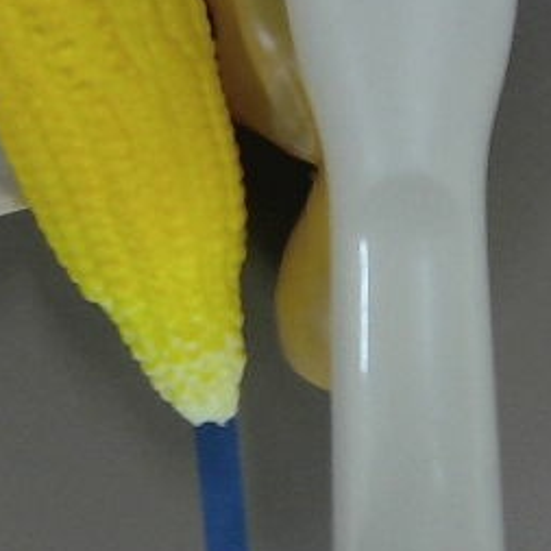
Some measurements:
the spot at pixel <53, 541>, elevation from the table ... 0 in.
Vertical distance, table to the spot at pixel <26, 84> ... 2 in.
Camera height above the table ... 9 in.
